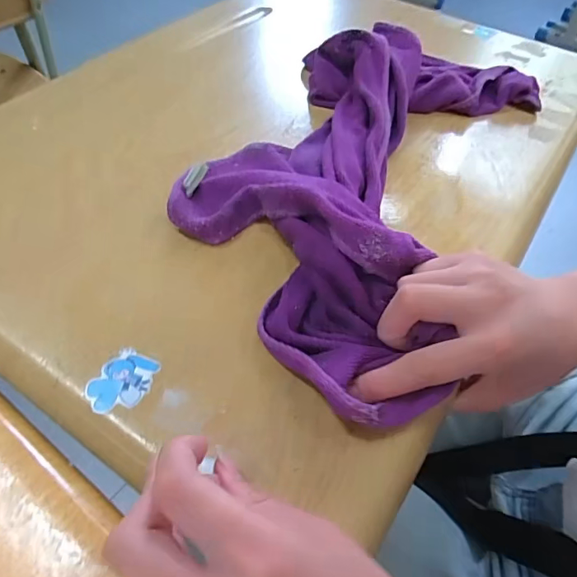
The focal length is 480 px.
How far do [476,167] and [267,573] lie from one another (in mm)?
332

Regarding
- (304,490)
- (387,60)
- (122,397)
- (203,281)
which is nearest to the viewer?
(304,490)

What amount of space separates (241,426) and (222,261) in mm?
107

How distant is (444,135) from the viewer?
40.2 centimetres

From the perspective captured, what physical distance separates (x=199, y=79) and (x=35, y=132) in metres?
0.14

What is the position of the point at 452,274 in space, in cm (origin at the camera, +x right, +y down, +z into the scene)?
(8.6, -0.8, 25.0)

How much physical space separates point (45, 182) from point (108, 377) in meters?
0.16

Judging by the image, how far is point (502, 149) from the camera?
15.27 inches

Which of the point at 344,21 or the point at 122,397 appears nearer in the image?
the point at 122,397

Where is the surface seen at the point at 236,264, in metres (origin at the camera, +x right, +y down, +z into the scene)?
(-0.032, -0.015, 0.294)

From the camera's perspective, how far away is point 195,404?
23.6 centimetres

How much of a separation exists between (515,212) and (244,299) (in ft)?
0.67

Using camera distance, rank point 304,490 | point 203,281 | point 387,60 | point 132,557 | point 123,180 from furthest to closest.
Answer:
point 387,60
point 123,180
point 203,281
point 304,490
point 132,557

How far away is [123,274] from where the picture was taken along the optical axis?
0.29 meters

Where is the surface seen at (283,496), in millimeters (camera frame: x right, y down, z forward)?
(-2, 92, 211)

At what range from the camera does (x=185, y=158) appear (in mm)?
358

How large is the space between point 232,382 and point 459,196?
0.22 metres

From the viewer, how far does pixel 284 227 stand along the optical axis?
282 millimetres

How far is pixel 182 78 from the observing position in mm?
409

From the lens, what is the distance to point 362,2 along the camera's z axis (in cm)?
57.2

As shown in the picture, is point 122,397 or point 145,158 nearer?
point 122,397

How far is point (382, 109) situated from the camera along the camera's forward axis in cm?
35.1

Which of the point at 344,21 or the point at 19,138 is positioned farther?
the point at 344,21
